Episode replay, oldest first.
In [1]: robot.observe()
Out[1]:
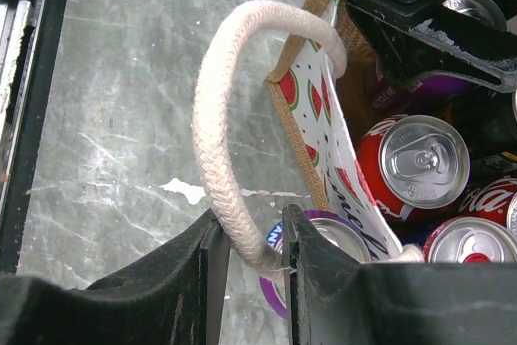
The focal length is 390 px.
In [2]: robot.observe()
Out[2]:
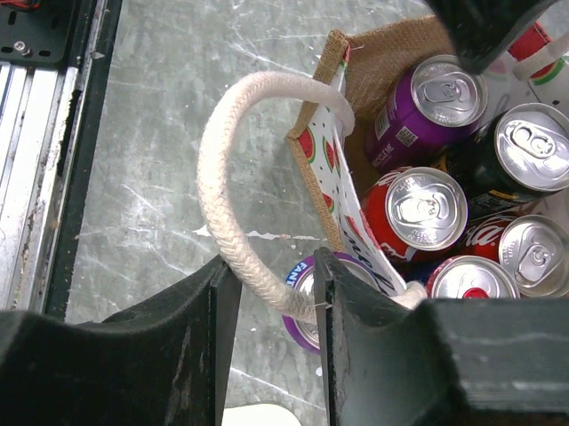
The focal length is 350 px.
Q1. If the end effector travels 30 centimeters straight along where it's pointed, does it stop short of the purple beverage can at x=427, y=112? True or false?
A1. false

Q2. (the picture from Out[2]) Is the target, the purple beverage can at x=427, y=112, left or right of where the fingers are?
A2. My answer: right.

